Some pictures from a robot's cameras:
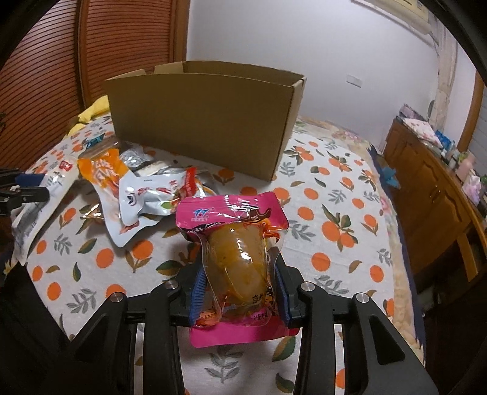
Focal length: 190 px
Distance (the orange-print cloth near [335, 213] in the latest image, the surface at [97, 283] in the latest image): 0.268 metres
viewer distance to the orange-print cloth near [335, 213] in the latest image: 0.210 metres
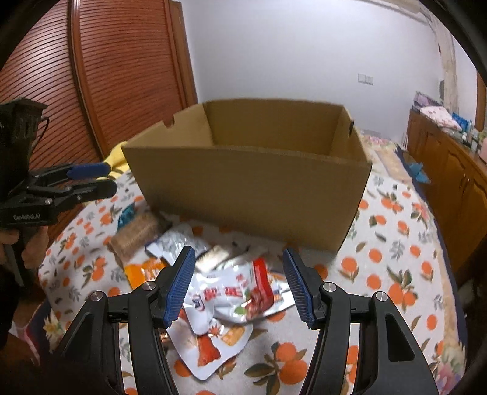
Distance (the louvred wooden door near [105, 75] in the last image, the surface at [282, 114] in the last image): 0.876 metres
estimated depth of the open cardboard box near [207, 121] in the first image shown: 0.209 metres
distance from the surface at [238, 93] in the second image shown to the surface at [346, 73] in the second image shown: 1.233 metres
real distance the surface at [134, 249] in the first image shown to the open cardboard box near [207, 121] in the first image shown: 0.163 metres
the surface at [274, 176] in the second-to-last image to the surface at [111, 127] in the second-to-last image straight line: 0.388 metres
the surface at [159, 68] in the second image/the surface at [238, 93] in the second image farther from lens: the surface at [238, 93] in the second image
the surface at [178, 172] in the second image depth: 0.209 metres
